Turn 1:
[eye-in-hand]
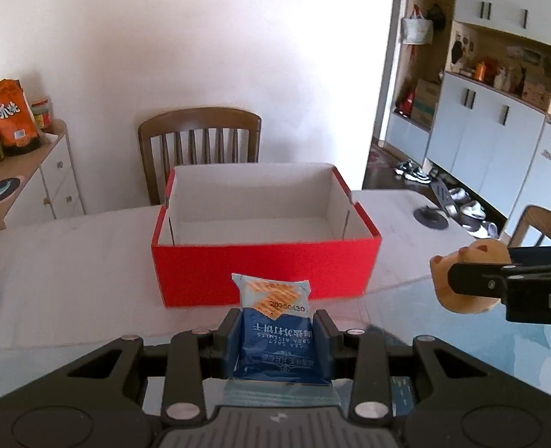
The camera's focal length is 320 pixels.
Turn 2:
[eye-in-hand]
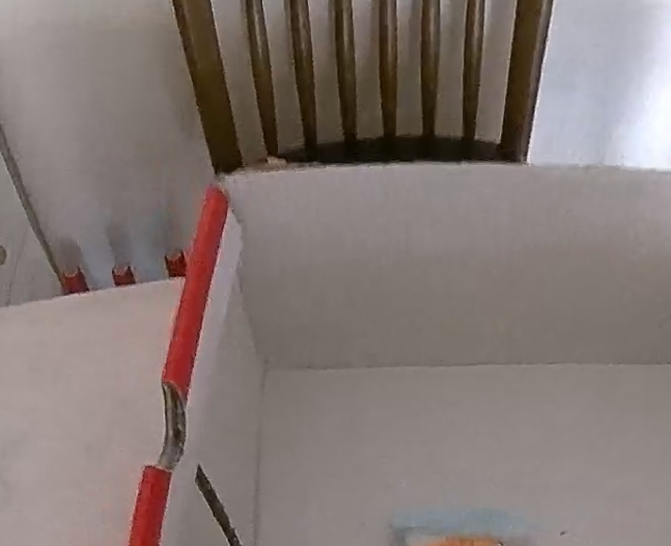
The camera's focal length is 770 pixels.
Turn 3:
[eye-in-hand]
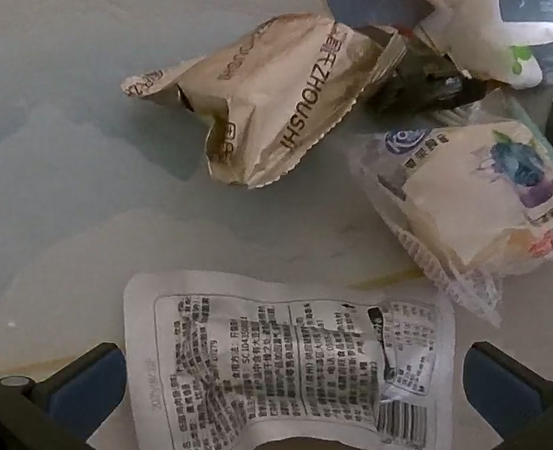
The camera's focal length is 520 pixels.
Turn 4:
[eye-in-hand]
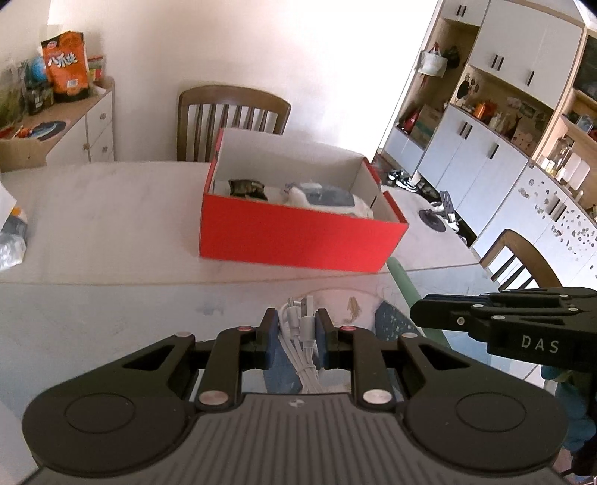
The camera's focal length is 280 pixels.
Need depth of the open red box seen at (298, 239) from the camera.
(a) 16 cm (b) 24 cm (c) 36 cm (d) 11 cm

c

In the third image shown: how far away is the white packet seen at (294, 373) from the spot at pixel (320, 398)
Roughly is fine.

1 cm

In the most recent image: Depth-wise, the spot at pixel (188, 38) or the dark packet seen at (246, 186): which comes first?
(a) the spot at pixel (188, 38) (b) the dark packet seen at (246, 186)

b

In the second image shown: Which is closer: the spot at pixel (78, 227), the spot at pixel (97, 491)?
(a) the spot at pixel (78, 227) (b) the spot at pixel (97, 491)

b

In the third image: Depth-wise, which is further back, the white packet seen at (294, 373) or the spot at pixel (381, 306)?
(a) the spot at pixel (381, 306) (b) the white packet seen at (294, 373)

a

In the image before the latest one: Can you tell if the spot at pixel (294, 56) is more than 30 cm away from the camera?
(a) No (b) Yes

a

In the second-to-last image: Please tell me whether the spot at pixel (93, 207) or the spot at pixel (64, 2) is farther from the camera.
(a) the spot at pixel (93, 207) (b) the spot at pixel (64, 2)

b

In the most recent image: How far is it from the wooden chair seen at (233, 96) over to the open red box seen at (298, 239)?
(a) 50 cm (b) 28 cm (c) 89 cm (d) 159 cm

c

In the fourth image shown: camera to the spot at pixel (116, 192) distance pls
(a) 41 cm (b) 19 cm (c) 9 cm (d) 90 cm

a

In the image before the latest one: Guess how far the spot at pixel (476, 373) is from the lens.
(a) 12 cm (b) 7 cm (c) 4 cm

a

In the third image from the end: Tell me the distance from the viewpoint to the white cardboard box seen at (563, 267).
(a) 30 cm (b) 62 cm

a

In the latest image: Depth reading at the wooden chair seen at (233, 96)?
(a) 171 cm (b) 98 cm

b

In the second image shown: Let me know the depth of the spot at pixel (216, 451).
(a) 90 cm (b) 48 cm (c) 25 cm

c

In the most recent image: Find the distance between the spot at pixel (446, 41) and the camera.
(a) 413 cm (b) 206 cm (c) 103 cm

b

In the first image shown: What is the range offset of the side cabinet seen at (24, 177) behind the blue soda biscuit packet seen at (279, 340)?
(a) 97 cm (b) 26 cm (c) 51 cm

c

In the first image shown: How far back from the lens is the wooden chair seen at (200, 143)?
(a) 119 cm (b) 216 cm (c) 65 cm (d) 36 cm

a

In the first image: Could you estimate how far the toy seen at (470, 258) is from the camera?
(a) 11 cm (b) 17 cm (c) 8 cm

b

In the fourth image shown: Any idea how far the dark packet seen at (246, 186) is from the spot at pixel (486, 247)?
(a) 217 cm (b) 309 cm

a

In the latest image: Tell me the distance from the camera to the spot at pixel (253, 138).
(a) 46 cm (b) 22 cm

a

